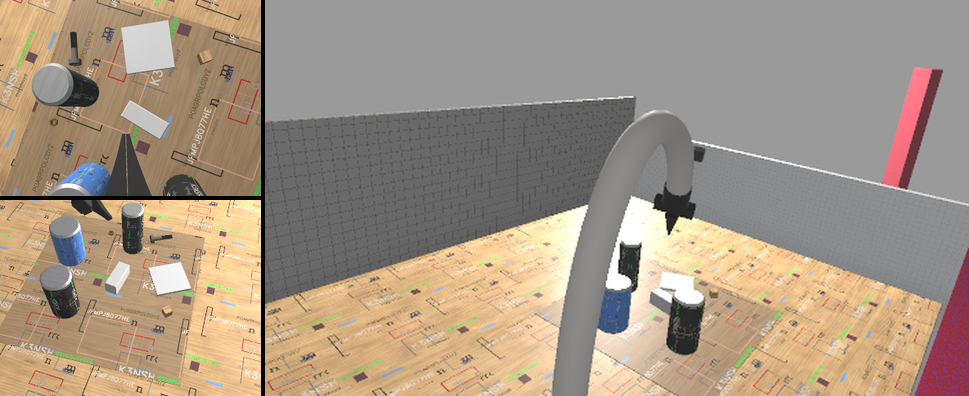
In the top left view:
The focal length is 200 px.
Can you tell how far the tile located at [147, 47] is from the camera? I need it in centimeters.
I'd estimate 36.4 centimeters.
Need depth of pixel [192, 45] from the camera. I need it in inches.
Its depth is about 14.3 inches.
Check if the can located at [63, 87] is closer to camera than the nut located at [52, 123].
Yes
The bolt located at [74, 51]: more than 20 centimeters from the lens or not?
Yes
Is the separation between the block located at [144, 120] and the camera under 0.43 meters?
Yes
